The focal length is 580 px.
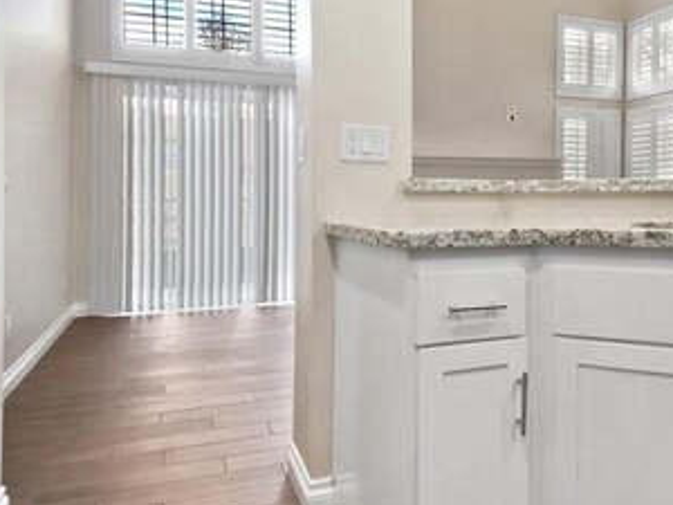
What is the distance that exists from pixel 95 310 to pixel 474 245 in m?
4.59

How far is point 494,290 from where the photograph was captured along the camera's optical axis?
1313 mm

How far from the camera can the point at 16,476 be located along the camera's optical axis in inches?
89.9

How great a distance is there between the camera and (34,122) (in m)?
3.83

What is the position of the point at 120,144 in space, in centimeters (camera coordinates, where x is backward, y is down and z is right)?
(-516, -94, -173)

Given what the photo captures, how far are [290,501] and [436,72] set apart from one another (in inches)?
174

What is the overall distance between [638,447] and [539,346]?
0.30m

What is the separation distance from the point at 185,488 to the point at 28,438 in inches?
33.4

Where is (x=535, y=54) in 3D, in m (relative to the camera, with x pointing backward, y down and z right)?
(-5.61, -2.06, 2.08)

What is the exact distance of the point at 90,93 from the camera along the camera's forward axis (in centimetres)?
509

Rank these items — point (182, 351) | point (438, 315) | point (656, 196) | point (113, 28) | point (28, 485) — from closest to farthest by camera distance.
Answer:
point (438, 315)
point (656, 196)
point (28, 485)
point (182, 351)
point (113, 28)

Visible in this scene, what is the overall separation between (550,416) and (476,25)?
5.00m

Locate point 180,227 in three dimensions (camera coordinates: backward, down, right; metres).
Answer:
(-5.35, -0.25, -1.28)

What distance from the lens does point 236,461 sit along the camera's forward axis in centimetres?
233

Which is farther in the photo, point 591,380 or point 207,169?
point 207,169

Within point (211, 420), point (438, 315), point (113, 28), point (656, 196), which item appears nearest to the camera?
point (438, 315)

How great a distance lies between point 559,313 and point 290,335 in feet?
10.1

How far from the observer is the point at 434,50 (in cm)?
543

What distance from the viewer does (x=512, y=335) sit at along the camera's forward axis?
1331 millimetres

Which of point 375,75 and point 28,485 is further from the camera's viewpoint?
point 28,485

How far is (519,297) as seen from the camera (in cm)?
133

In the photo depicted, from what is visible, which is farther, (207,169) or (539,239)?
(207,169)

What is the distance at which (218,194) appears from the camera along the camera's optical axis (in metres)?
5.41
